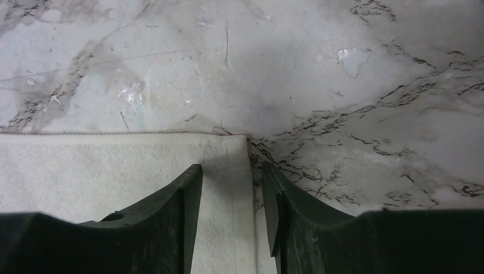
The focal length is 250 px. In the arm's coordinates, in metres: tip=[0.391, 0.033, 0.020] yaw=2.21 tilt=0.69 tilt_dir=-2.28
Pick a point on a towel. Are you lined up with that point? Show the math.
Towel: pixel (75, 176)
Where the gripper would land if lowered vertically: (234, 166)
Error right in the image ≈ -0.117 m
Error up in the image ≈ -0.014 m
Image right, in the arm's axes = (cos(yaw), sin(yaw)) = (cos(2.21), sin(2.21)) = (-0.597, 0.803)
Image up, in the arm's axes = (-sin(yaw), cos(yaw)) = (-0.803, -0.597)
Move = error right · image right + error up · image up = -0.117 · (-0.597, 0.803) + (-0.014) · (-0.803, -0.597) = (0.081, -0.086) m
New position = tip + move = (0.391, 0.033) + (0.081, -0.086) = (0.472, -0.053) m
Distance to move = √(0.081² + (-0.086)²) = 0.118 m
Lined up (within 0.02 m)? 0.118 ≥ 0.02, so no
